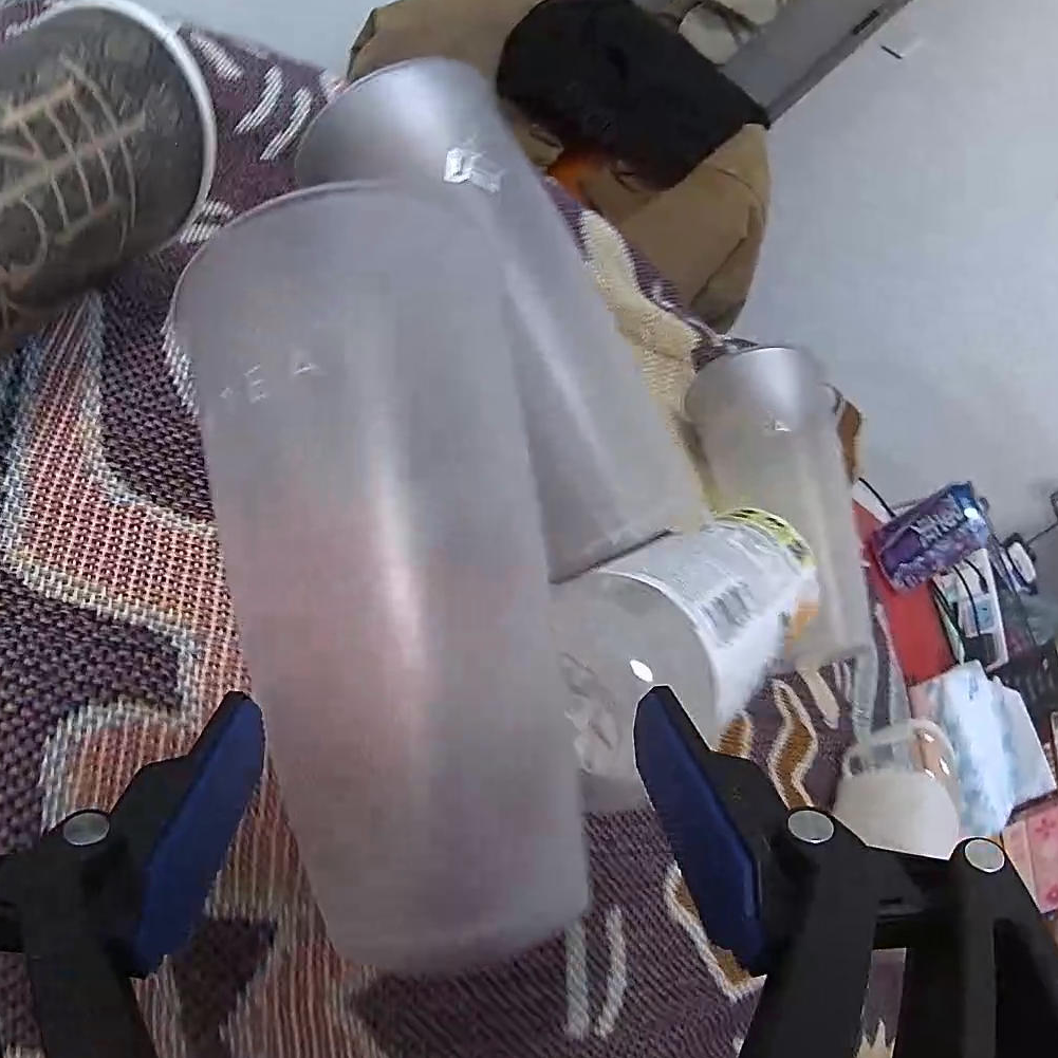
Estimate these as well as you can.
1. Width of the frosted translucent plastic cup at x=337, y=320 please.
6.2 centimetres.
